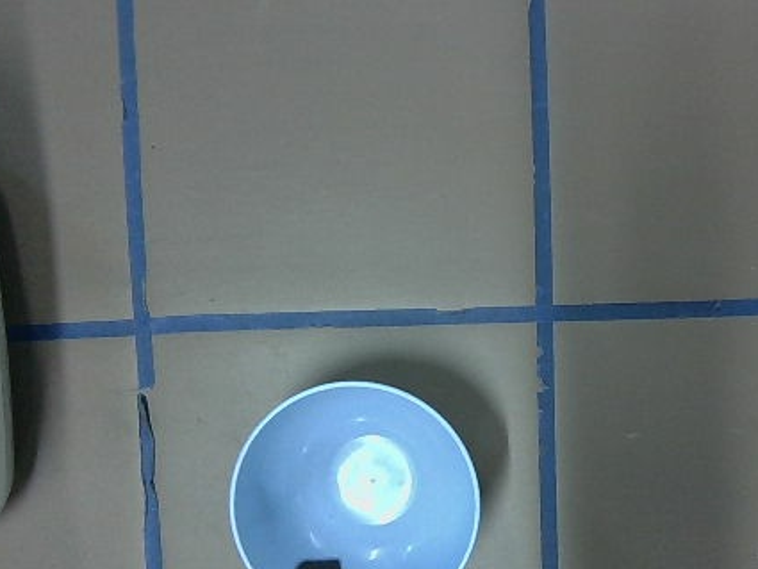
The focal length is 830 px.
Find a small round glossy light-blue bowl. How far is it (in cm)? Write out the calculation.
Position in the image: (354, 473)
Endpoints: (239, 455), (471, 547)
Size in the image = √((471 − 239)² + (547 − 455)²) = 250 px
Physical size ≈ 13.7 cm
Distance = focal length × physical size / size in the image = 830 × 13.7 / 250 = 45.5 cm
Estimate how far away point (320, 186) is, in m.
0.487
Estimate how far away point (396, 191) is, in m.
0.486
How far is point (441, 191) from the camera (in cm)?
48.5
